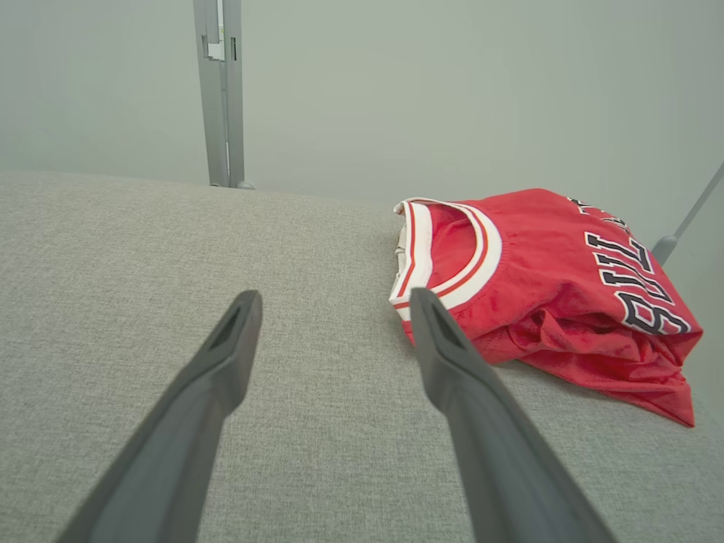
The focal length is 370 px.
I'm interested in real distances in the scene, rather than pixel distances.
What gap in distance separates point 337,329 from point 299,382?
53mm

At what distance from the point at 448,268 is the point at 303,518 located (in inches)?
7.29

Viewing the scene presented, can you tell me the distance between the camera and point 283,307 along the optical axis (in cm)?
27.4

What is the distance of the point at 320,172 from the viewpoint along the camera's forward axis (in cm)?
72.1

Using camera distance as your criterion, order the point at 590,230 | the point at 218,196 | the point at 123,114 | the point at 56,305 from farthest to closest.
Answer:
the point at 123,114, the point at 218,196, the point at 590,230, the point at 56,305

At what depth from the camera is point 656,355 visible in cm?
27.6

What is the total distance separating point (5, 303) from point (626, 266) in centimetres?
43.7

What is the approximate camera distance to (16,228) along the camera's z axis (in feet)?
0.96

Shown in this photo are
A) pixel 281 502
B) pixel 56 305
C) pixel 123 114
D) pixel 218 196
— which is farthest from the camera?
pixel 123 114

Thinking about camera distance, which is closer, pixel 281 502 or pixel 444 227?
pixel 281 502

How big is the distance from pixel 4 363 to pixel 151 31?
58.4cm

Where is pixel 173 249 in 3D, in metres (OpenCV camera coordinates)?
(-0.163, -0.019, 0.303)

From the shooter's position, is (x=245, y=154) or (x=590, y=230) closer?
(x=590, y=230)

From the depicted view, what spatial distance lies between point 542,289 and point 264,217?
0.860ft

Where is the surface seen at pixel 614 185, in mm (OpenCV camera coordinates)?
(502, -171, 784)

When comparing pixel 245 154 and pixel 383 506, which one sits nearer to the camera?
pixel 383 506

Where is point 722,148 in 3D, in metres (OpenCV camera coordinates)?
(0.689, -0.237, 0.749)

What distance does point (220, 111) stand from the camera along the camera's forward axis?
2.078ft

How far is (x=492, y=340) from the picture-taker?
0.26 metres

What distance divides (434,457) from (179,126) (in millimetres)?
680

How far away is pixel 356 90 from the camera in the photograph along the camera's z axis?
63.8 centimetres

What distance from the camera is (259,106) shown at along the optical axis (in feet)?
2.11

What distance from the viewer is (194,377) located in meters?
0.07
